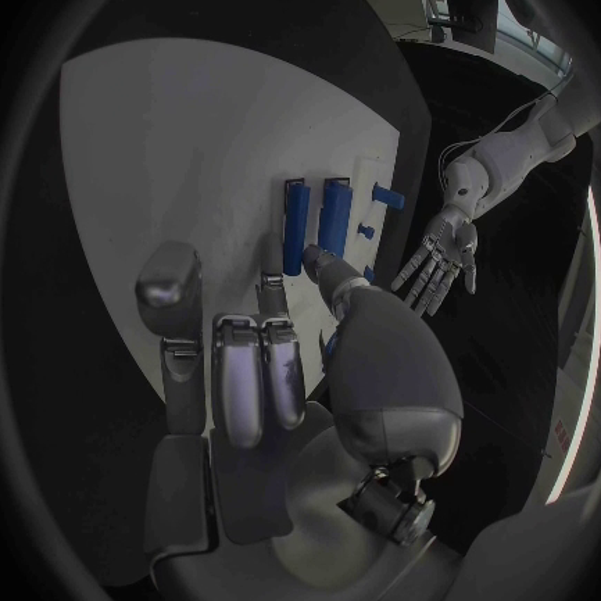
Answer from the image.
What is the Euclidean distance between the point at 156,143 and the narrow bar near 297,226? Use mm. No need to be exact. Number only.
112
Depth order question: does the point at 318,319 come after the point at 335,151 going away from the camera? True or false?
true
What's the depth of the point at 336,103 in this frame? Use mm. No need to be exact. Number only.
146
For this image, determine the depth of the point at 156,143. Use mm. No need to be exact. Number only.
69
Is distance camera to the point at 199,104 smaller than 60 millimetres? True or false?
false
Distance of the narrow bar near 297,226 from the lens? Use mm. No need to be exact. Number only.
149
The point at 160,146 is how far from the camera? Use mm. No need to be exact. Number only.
71
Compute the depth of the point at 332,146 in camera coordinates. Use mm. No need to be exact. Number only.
166
